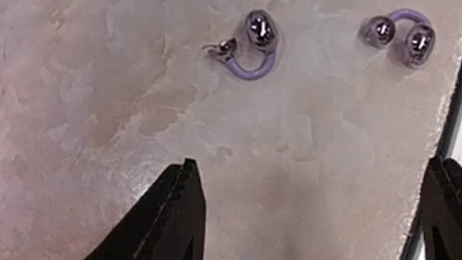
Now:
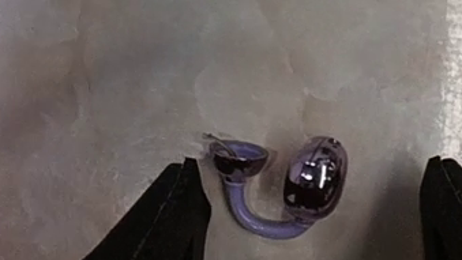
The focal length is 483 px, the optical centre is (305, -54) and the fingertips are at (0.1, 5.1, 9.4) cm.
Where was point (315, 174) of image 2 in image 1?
[258, 26]
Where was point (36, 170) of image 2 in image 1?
[120, 9]
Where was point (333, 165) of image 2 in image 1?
[273, 23]
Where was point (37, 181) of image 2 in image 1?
[119, 15]
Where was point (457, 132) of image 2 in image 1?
[349, 37]
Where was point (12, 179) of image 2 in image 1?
[105, 12]
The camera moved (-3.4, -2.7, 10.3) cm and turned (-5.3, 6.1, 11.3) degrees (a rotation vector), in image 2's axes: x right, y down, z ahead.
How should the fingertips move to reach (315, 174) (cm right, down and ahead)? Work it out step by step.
Match in image 1: (258, 26)
Lens distortion: too large to triangulate
Estimated depth ≈ 8.7 cm
Right of the camera ≈ 0.2 cm
Down from the camera ≈ 4.4 cm
Offset = (right, down, depth) - fingertips = (0.2, 4.4, 8.7) - (0.1, 5.1, 9.4) = (0.1, -0.7, -0.7) cm
Would the fingertips close on that exact spot? yes
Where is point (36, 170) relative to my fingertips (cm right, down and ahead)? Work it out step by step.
Match in image 1: (120, 9)
Lens distortion: too large to triangulate
Estimated depth ≈ 9.6 cm
Right of the camera ≈ -6.5 cm
Down from the camera ≈ 5.5 cm
Offset = (right, down, depth) - fingertips = (-6.5, 5.5, 9.6) - (0.1, 5.1, 9.4) = (-6.6, 0.4, 0.2) cm
Would the fingertips close on that exact spot? no
